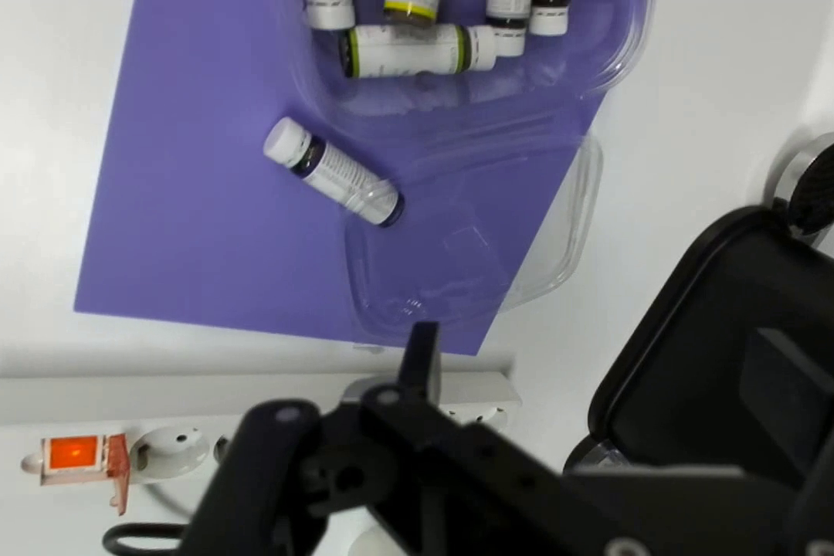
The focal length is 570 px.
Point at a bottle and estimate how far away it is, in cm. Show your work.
Pixel: (302, 151)
Edges: (270, 131), (399, 216)
Size in the image = √((399 − 270)² + (216 − 131)²) = 154 px
Physical size ≈ 8.2 cm
Distance = focal length × physical size ÷ size in the image = 570 × 8.2 ÷ 154 = 30.4 cm
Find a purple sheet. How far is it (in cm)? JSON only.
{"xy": [216, 248], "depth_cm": 31.4}
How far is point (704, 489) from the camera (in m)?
0.093
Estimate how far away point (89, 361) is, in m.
0.315
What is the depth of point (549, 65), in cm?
35.4
